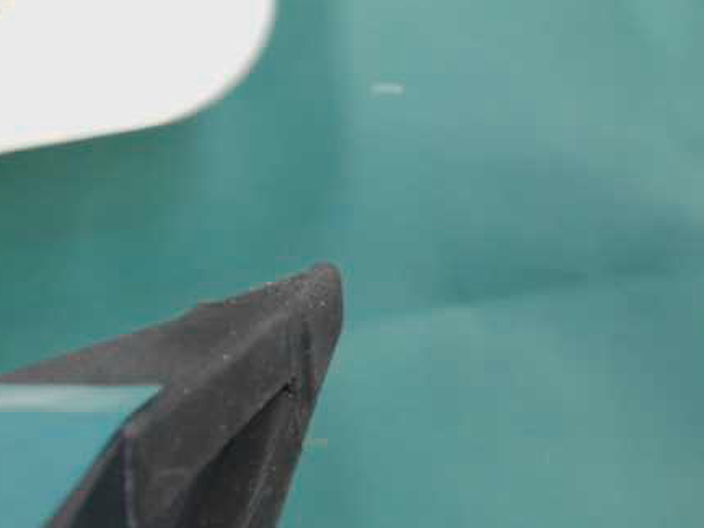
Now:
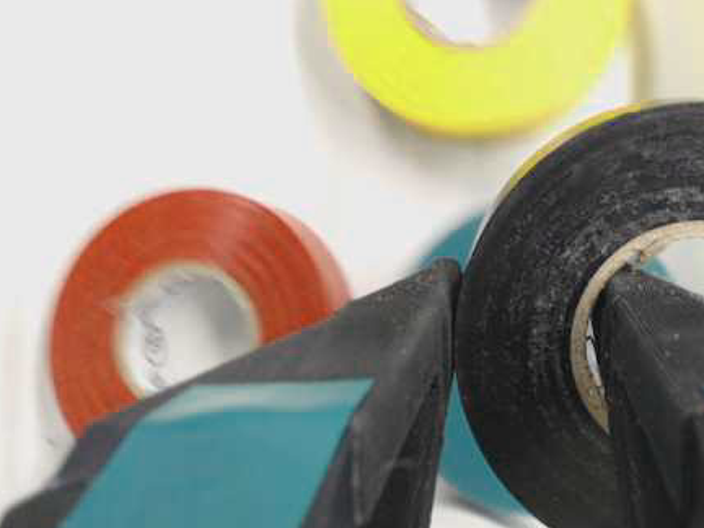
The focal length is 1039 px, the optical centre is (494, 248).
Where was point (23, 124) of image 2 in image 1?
out of view
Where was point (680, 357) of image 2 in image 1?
on the gripper
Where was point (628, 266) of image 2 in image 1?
moved
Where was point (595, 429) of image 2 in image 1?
out of view
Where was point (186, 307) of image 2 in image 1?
out of view
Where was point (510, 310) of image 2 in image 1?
out of view
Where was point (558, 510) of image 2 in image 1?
out of view
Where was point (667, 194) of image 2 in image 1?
out of view
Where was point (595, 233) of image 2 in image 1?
out of view
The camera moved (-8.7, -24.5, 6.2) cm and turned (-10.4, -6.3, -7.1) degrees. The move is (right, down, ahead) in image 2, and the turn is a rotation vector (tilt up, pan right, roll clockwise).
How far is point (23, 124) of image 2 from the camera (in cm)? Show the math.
Match in image 1: out of view, so can't triangulate
Depth by eye ≈ 27.5 cm
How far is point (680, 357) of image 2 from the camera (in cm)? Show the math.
Match in image 1: it moves with the camera, so can't triangulate
Depth by eye ≈ 10.6 cm
